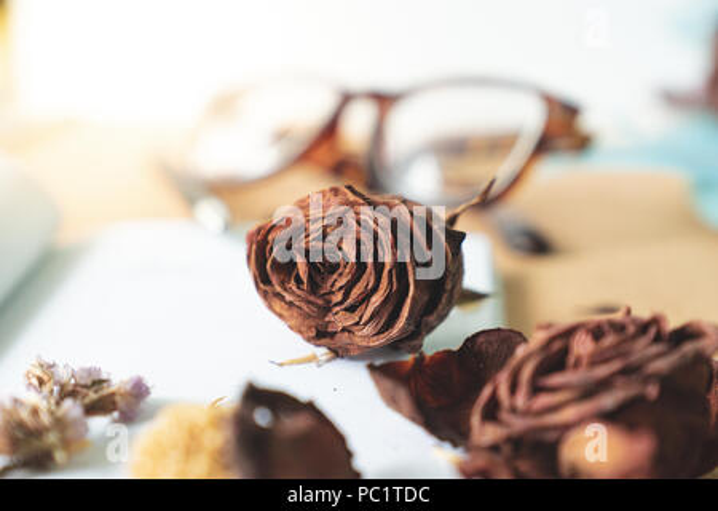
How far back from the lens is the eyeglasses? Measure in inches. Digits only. 15.1
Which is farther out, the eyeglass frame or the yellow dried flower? eyeglass frame
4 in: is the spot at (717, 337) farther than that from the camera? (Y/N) Y.
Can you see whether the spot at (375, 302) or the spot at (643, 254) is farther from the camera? spot at (643, 254)
